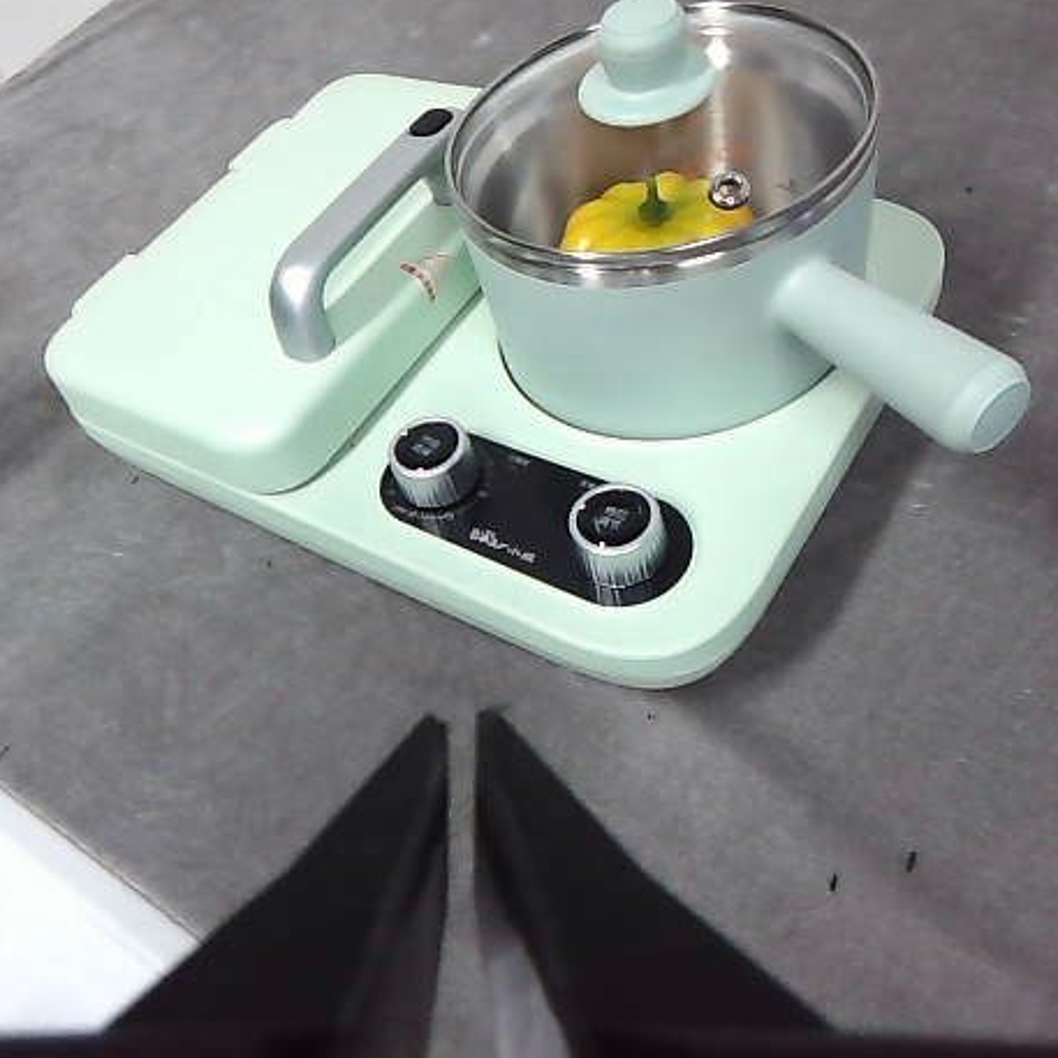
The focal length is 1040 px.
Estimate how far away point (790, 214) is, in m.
0.34
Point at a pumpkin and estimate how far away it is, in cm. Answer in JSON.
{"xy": [651, 218], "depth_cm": 39.8}
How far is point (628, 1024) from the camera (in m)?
0.07
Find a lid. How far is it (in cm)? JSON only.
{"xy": [681, 91], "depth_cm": 36.1}
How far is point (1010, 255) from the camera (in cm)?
49.7
